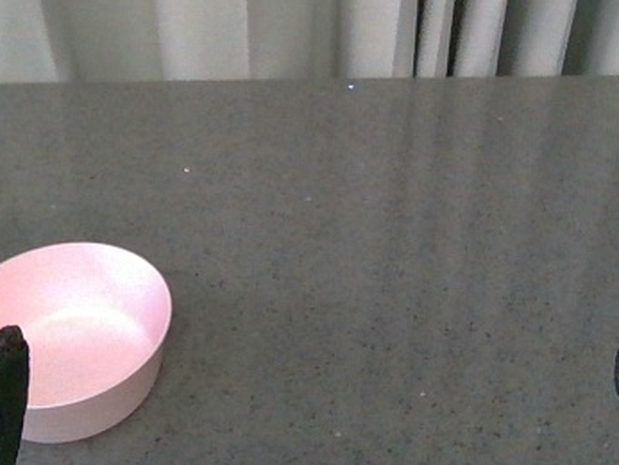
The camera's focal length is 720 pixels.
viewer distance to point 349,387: 16 inches
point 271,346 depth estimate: 17 inches
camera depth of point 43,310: 17 inches
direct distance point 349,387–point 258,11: 16 inches
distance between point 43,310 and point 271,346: 6 inches
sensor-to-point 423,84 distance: 29 inches
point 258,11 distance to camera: 27 inches
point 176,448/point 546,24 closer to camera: point 176,448
